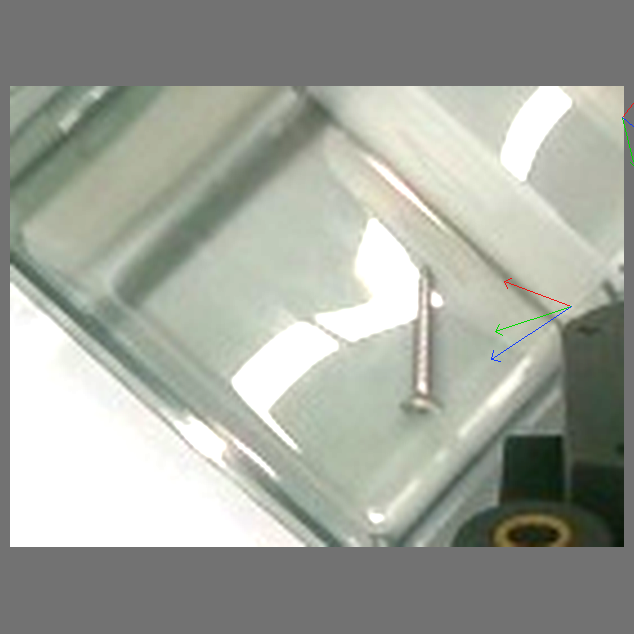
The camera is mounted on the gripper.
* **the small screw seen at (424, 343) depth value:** 16.3 centimeters
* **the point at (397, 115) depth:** 14.0 centimeters
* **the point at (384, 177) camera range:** 16.9 centimeters
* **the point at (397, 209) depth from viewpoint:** 16.8 centimeters
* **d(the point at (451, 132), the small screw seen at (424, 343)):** 4.5 centimeters
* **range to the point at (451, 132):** 12.8 centimeters
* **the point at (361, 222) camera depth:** 16.8 centimeters
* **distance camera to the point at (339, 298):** 16.6 centimeters
